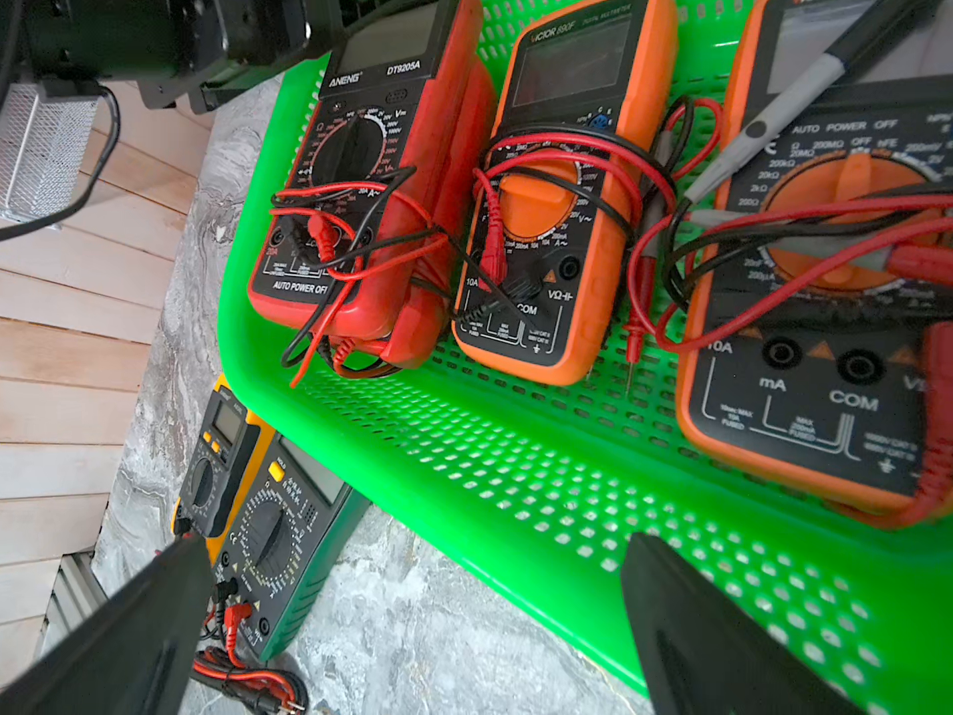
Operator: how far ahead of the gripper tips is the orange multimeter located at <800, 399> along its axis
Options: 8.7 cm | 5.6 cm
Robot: 5.6 cm
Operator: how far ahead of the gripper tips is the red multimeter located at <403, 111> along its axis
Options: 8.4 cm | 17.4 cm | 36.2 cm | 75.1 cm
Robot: 17.4 cm
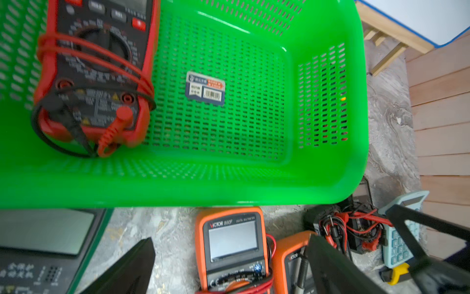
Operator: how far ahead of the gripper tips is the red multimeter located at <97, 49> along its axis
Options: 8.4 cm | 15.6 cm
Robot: 8.4 cm
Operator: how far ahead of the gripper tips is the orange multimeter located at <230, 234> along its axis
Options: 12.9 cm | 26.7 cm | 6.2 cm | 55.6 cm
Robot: 6.2 cm
